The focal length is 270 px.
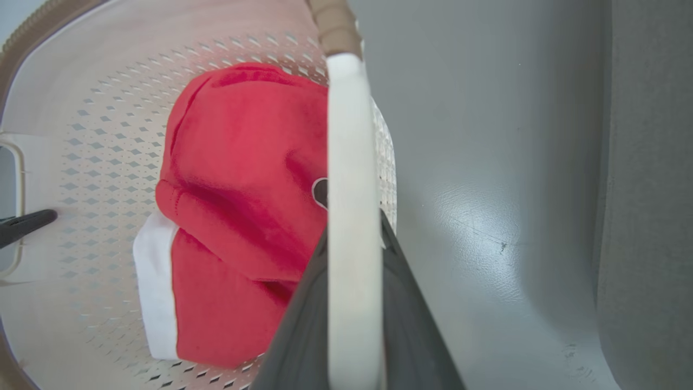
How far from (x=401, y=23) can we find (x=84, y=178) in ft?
1.44

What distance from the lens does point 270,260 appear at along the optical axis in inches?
6.53

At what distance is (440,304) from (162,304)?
1.062 ft

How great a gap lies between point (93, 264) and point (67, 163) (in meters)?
0.09

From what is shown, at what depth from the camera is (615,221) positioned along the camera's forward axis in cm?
22.1

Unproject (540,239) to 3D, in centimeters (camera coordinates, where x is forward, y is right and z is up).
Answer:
(32.8, 24.5, -5.7)

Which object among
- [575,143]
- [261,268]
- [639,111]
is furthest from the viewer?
[575,143]

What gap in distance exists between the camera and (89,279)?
21.1cm

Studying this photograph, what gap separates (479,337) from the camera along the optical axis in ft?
1.13

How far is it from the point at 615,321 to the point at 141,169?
1.426 ft

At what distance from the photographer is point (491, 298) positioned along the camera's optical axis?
343mm

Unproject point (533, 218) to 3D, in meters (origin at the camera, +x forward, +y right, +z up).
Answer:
(0.332, 0.238, -0.031)

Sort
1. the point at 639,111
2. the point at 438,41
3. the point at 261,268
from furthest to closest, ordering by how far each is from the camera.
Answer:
the point at 438,41, the point at 639,111, the point at 261,268

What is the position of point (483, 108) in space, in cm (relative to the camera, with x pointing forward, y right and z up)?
(35.6, 18.7, 11.6)

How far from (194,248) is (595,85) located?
0.47 m

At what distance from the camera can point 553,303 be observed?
0.32 meters

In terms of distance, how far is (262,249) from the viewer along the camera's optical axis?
0.17 meters

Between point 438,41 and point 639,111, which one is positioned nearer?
point 639,111

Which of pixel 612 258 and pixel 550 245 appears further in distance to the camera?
pixel 550 245

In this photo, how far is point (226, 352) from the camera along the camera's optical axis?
0.18 m

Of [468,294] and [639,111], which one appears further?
[468,294]

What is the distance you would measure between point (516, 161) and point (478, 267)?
147 mm

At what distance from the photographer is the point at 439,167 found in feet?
1.21
